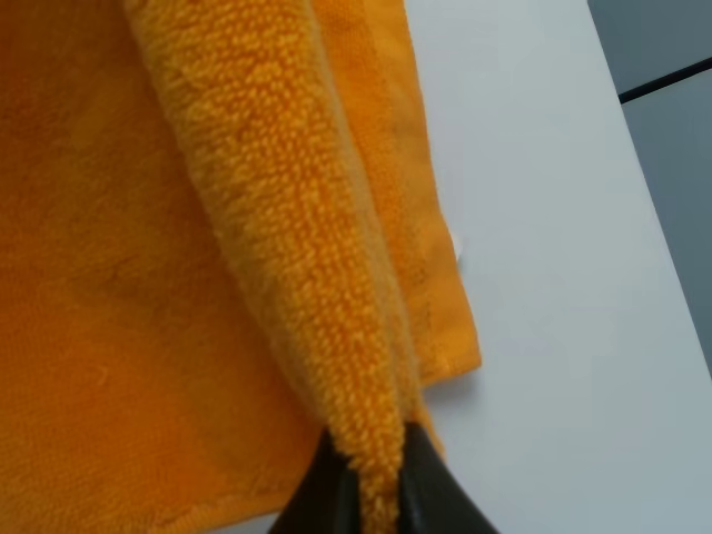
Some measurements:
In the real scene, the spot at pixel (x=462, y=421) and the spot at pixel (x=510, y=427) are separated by 24 millimeters, point to point.
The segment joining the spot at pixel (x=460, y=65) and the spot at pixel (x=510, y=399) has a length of 136 millimeters.
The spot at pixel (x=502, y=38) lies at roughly 287 millimeters from the camera.
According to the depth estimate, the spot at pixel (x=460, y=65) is 272 millimeters from the camera.
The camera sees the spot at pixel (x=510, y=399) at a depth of 274 millimeters.
